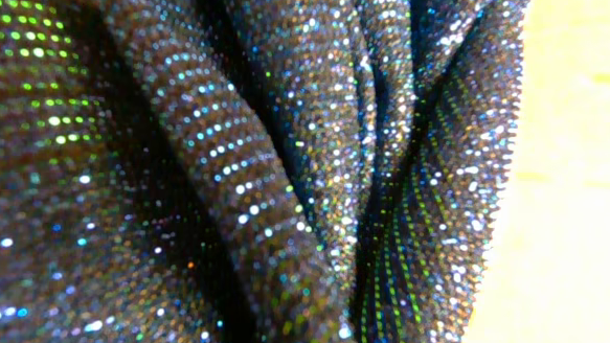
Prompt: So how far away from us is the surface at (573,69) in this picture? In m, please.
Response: Depth: 0.280 metres.

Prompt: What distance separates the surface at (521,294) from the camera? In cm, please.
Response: Its depth is about 40.9 centimetres.

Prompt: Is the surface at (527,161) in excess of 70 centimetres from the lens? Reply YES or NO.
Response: NO.

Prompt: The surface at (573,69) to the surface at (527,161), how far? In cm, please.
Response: It comes to 9.4 centimetres.

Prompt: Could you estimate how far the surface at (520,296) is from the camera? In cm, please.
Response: Around 41.2 centimetres.

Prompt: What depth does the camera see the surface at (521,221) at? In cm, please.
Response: 37.0 centimetres from the camera.

